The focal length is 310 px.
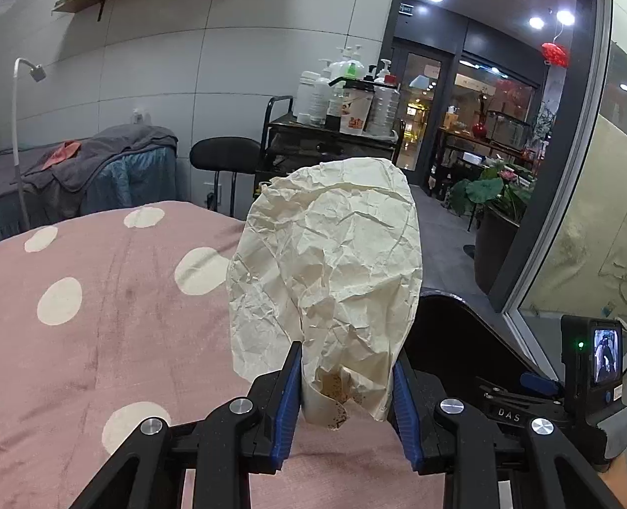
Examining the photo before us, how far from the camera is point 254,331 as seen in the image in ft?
0.457

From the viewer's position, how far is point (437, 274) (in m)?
2.099

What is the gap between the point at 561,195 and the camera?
3.690 feet

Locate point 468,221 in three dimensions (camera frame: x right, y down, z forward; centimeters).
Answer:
(182.5, -41.0, 329.3)

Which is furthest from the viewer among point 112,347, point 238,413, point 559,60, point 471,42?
point 471,42

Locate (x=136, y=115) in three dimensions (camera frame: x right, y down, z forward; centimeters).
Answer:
(-85.3, -66.0, 116.6)

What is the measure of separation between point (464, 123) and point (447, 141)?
44.6 centimetres

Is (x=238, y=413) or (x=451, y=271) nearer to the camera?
(x=238, y=413)

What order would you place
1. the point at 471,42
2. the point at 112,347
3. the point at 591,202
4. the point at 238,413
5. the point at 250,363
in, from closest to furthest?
the point at 238,413 → the point at 250,363 → the point at 112,347 → the point at 591,202 → the point at 471,42

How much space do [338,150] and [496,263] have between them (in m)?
1.577

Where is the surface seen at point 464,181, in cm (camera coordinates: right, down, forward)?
(106.6, -54.1, 197.0)

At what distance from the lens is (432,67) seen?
3.483 metres

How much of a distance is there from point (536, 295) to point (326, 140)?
1.469 m

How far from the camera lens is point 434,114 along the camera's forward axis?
374.5 centimetres

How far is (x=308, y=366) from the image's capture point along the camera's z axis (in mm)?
102

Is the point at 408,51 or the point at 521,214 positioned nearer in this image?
the point at 521,214

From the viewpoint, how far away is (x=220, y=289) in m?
0.303

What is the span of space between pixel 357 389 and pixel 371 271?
0.042 m

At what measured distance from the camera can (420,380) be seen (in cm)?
8.8

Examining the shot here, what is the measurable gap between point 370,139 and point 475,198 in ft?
4.687

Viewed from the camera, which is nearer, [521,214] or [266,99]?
[266,99]

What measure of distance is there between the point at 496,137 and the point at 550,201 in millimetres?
3163

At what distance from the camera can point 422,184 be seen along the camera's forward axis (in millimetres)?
4234
